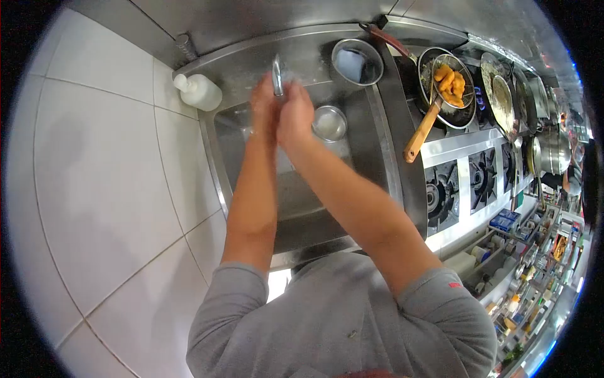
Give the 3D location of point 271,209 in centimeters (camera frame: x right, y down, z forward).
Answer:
(-6.3, 4.7, 39.0)

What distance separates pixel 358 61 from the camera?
1.623 feet

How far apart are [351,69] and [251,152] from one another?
39.5 centimetres

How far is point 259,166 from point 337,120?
0.59 meters

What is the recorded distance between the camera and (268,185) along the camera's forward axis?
15.31 inches

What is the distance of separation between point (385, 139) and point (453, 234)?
204.4cm

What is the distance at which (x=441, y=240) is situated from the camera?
1.76 m

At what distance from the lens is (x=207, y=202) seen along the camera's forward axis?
50.6 cm

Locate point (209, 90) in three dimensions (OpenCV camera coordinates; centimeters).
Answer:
(-25.4, -26.0, 43.5)

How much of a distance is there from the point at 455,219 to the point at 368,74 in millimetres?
735

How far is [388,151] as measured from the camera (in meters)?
0.59

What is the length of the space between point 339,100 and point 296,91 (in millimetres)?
517

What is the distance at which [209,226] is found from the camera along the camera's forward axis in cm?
46.7

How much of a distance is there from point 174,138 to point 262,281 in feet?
1.23

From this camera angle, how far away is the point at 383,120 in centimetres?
57.6

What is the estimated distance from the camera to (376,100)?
1.855 ft

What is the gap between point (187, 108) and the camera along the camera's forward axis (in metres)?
0.47

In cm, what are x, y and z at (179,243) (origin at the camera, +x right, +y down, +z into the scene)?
(-25.3, 11.8, 32.8)
